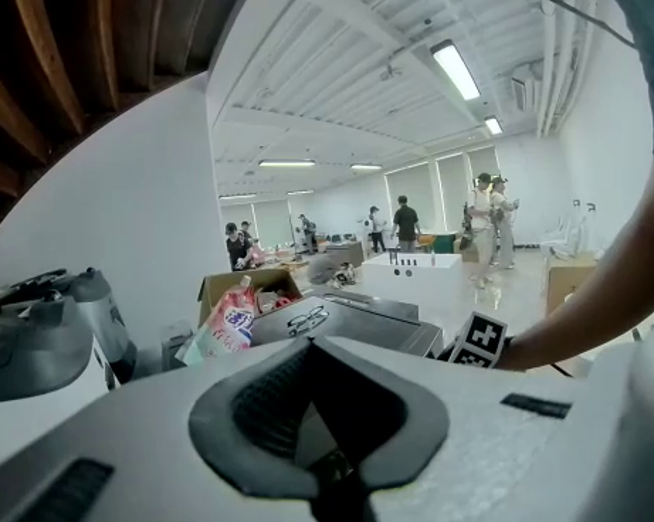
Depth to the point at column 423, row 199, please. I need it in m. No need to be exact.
Close to 4.80 m.

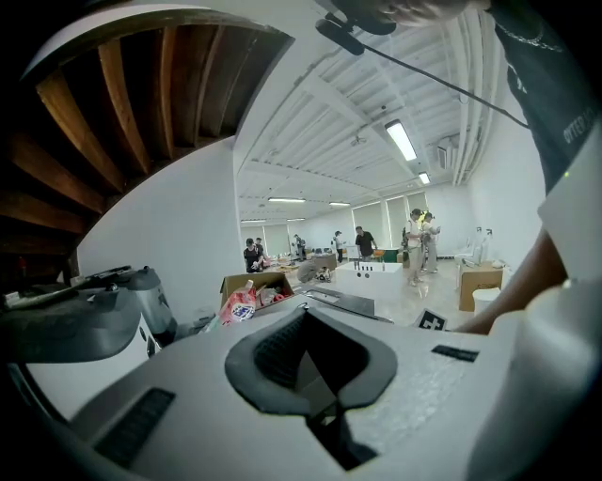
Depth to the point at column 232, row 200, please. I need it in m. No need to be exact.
Close to 1.52 m.

